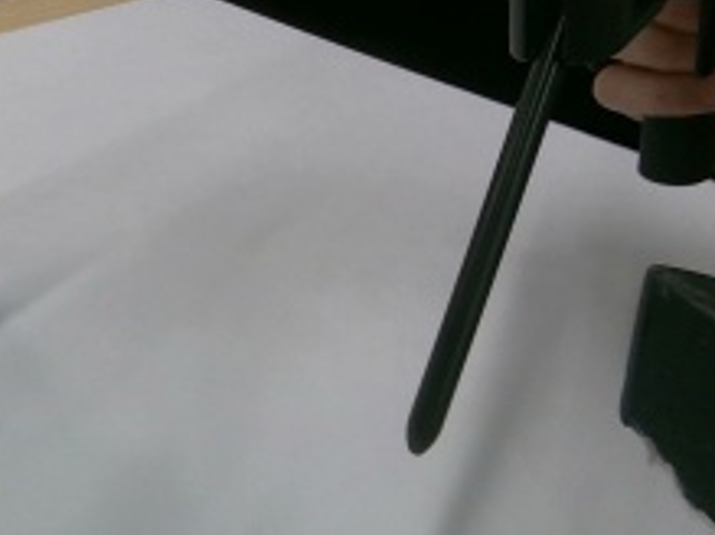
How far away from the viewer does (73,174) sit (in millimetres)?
331

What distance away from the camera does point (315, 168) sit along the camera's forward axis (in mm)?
398

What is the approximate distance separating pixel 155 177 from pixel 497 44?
2.486 feet

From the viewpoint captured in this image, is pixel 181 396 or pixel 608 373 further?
pixel 608 373

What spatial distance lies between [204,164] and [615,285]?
21.7 cm

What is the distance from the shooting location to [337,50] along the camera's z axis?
1.847 ft

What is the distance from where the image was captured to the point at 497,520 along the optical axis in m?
0.240

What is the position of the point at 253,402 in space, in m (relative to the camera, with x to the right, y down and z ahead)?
(-0.037, 0.048, 0.249)

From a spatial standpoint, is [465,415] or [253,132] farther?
[253,132]

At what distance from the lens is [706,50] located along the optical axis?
19.5cm

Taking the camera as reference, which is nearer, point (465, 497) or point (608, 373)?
point (465, 497)

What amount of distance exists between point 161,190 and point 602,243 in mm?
238

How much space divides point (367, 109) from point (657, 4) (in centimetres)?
32.4

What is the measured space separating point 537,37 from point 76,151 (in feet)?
0.865

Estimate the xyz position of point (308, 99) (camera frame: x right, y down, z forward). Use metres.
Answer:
(-0.034, -0.112, 0.472)

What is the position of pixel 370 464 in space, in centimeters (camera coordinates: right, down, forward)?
(0.3, 6.6, 24.2)

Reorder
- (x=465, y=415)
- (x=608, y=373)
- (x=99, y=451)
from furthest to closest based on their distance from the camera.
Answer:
1. (x=608, y=373)
2. (x=465, y=415)
3. (x=99, y=451)

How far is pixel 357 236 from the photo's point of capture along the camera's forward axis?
13.95 inches

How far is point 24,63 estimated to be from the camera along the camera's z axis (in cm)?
41.3

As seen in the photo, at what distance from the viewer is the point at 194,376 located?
249 mm

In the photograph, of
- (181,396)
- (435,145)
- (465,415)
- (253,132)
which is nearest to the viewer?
(181,396)

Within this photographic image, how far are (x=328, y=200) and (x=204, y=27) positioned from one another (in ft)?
0.799

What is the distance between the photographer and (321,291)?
0.310 m
